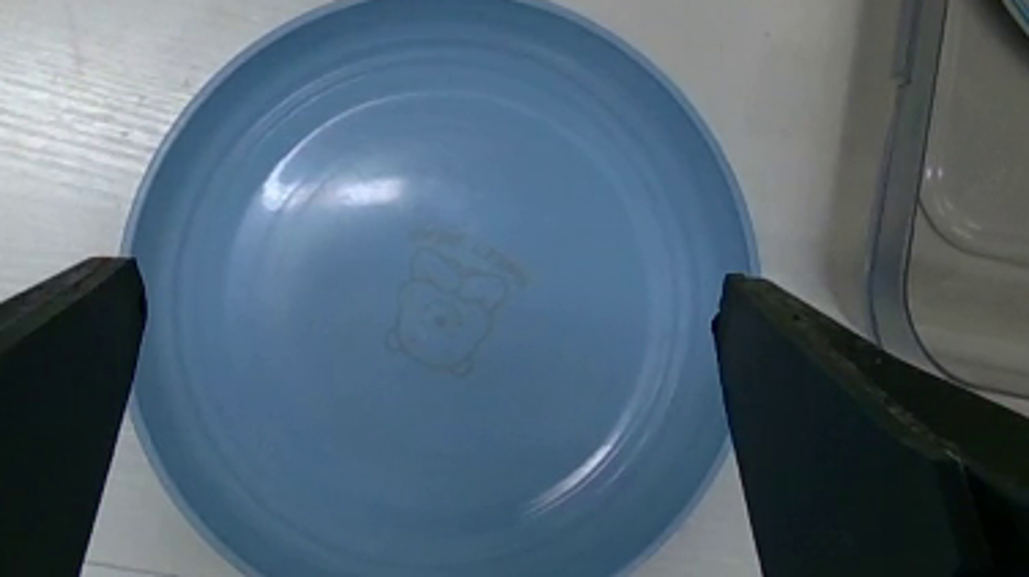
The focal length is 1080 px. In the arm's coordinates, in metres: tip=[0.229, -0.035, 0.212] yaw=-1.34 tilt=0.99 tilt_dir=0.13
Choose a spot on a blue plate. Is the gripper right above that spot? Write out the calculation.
Blue plate: at (436, 299)
Going straight down, the gripper lands at: (354, 283)
Error right in the image ≈ 0.027 m
Error up in the image ≈ -0.004 m
Image right, in the arm's axes = (cos(yaw), sin(yaw)) = (cos(-1.34), sin(-1.34)) = (0.229, -0.973)
Image up, in the arm's axes = (-sin(yaw), cos(yaw)) = (0.973, 0.229)
Move = error right × image right + error up × image up = 0.027 × (0.229, -0.973) + (-0.004) × (0.973, 0.229) = (0.002, -0.027) m
Goal = tip + move = (0.229, -0.035) + (0.002, -0.027) = (0.231, -0.062) m
Length of the move = √(0.002² + (-0.027)²) = 0.027 m
Lined up (within 0.02 m)? 0.027 ≥ 0.02, so no
